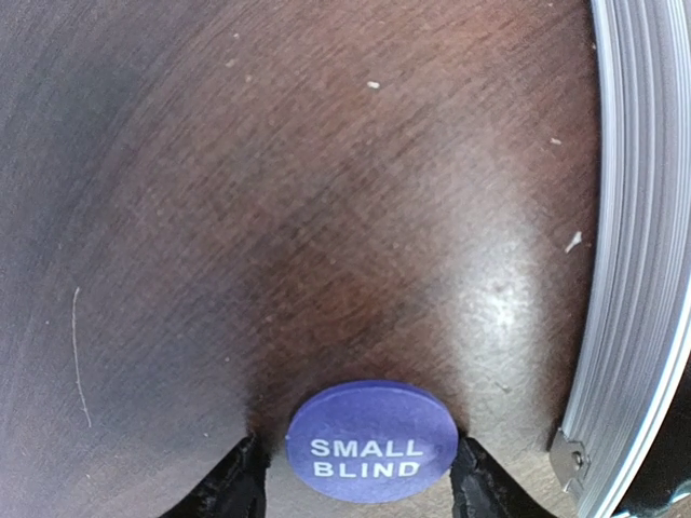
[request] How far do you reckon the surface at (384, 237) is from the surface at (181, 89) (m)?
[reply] Approximately 0.053 m
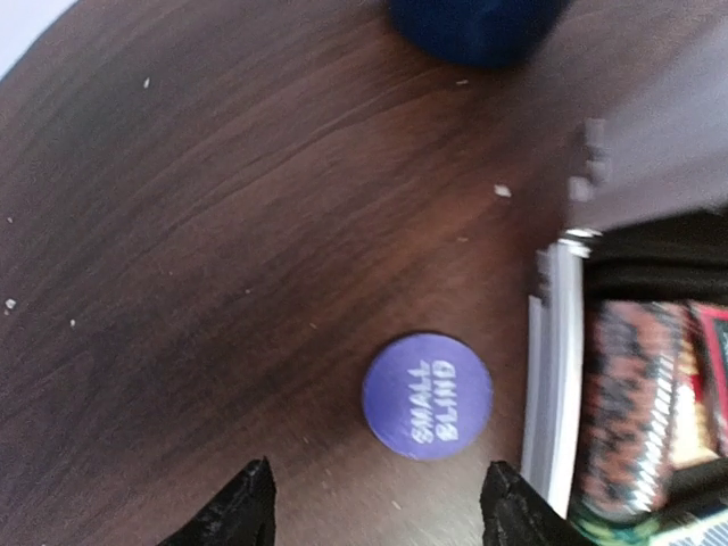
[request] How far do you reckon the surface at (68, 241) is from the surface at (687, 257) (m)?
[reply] Approximately 0.258 m
